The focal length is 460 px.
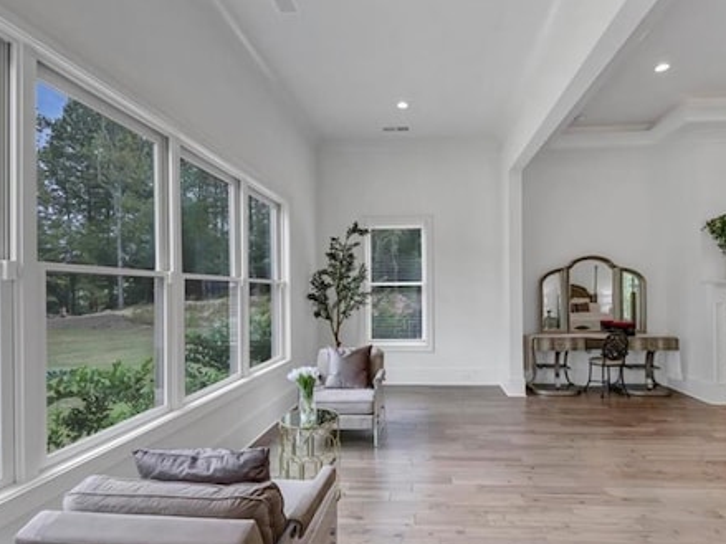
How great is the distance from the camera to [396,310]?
670 cm

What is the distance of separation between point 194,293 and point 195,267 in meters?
0.20

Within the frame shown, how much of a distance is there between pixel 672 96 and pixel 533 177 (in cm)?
194

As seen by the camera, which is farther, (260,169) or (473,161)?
(473,161)

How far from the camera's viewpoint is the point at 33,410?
2017mm

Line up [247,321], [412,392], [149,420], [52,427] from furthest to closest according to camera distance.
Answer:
[412,392] > [247,321] > [149,420] > [52,427]

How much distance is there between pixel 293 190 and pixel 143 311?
10.0ft

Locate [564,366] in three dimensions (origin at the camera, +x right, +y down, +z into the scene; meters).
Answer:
(2.81, 1.31, 6.00)

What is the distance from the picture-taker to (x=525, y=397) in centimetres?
562

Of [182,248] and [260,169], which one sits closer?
[182,248]

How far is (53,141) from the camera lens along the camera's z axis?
90.5 inches

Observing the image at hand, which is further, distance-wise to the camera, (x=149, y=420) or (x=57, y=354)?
(x=149, y=420)

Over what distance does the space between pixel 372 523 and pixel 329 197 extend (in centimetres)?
493

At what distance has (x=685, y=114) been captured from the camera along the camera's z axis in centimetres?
512

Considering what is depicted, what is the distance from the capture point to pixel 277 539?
4.82ft

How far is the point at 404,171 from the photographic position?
6.69 meters

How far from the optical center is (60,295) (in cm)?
232

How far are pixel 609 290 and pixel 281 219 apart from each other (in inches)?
180

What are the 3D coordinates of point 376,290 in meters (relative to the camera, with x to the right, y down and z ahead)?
(0.23, 0.27, 6.75)

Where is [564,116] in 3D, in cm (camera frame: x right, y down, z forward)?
(178, -136, 384)

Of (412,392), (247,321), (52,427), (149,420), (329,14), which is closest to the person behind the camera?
(52,427)

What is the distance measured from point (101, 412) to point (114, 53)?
1.87m

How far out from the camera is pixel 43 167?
88.0 inches
